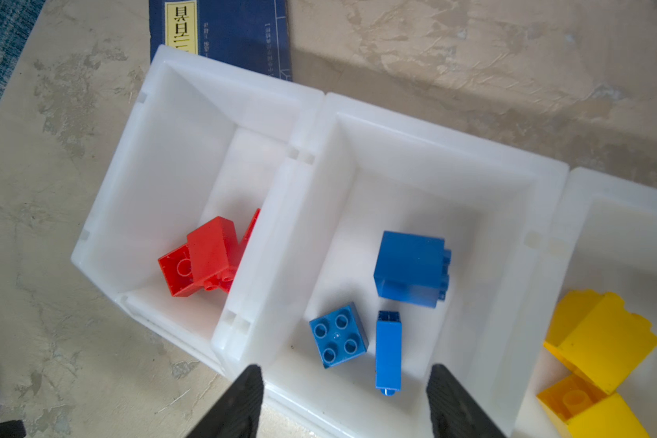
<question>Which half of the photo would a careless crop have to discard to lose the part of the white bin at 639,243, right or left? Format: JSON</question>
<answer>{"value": "right"}</answer>
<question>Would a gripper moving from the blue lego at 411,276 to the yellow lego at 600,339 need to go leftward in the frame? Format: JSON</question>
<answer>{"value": "no"}</answer>
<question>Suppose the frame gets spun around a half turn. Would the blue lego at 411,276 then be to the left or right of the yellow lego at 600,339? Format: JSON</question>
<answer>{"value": "right"}</answer>
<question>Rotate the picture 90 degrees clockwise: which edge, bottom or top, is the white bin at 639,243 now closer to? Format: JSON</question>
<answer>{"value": "bottom"}</answer>
